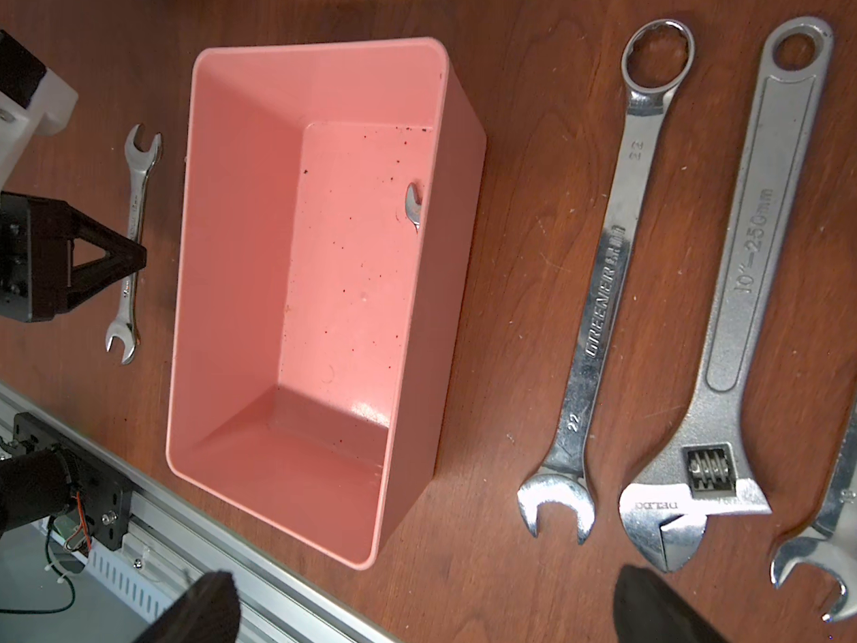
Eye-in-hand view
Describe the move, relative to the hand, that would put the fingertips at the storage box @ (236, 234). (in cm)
Left: 12.7 cm, up: 1.6 cm, forward: 21.9 cm

